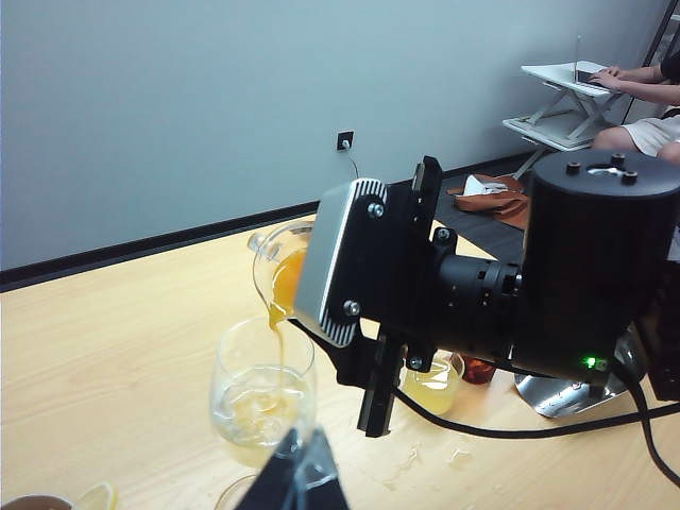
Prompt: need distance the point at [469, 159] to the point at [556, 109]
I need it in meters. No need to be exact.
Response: 0.70

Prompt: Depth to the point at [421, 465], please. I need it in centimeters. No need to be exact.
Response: 49

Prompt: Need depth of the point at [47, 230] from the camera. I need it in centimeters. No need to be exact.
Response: 179

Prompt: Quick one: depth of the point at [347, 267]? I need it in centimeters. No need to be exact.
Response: 21

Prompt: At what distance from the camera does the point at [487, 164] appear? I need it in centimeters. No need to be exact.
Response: 335

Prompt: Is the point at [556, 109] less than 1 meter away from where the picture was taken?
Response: No

